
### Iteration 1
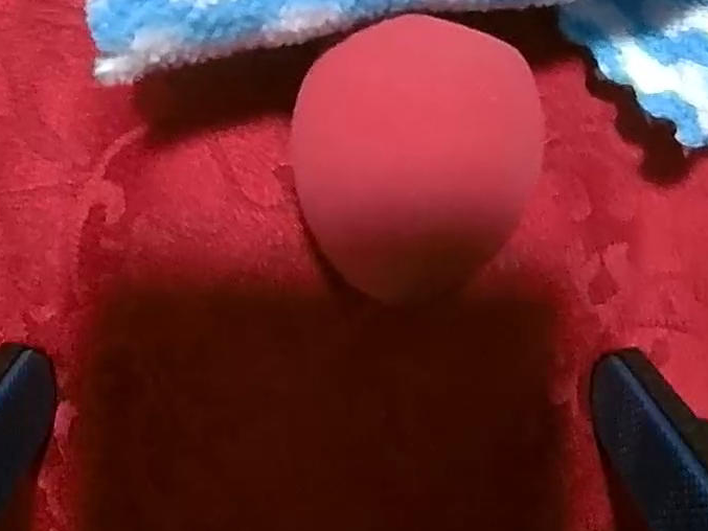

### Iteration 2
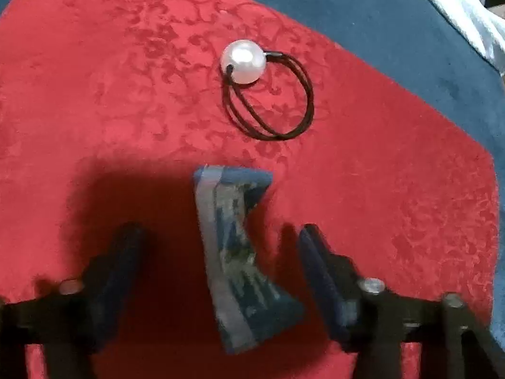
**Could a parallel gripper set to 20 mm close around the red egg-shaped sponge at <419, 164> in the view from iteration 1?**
no

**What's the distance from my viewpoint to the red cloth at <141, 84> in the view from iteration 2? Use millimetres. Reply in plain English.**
141 mm or so.

